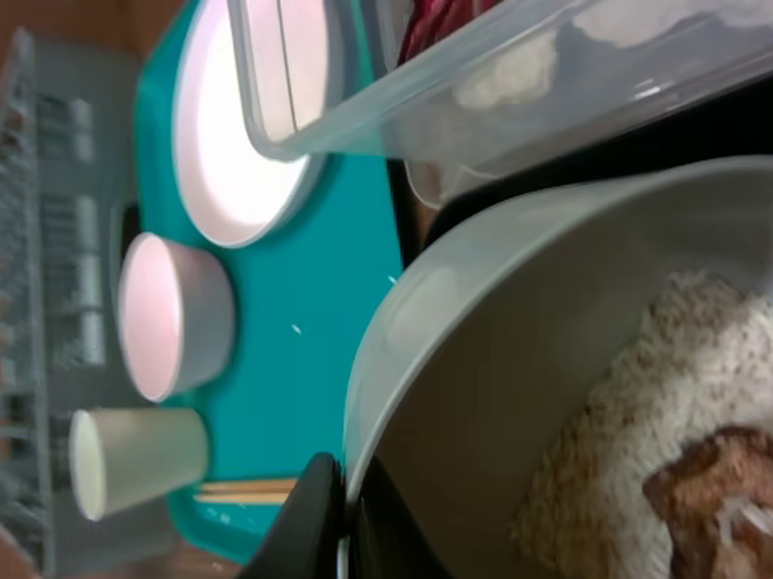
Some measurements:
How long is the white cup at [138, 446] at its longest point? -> close to 9.8 centimetres
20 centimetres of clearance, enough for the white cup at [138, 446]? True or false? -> True.
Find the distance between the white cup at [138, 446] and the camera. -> It's about 36.5 centimetres away.
